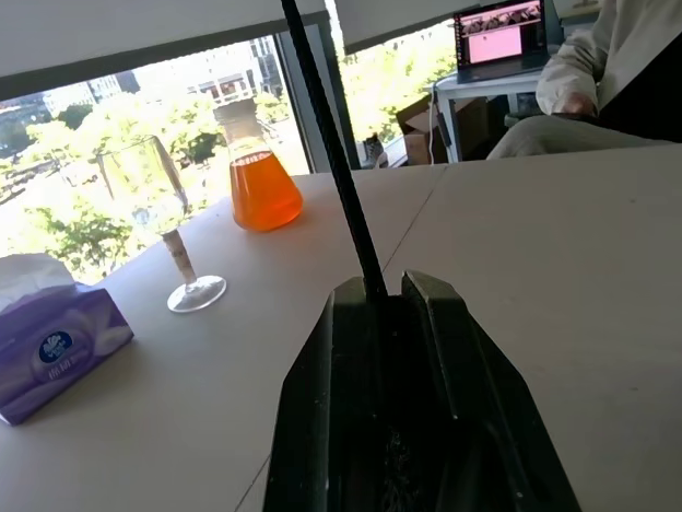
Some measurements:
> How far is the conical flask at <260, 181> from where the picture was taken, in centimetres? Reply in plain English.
The camera is 56cm from the conical flask at <260, 181>.
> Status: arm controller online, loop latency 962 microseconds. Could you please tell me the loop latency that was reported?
962 microseconds
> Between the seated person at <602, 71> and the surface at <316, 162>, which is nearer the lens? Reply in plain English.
The seated person at <602, 71> is nearer.
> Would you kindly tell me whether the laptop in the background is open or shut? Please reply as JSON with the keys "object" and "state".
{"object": "laptop", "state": "open"}
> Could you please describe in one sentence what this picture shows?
A dark gripper reaches over a pale tabletop holding a purple tissue pack, a stemmed glass and a flask of orange liquid, with bright windows and a seated person in the background.
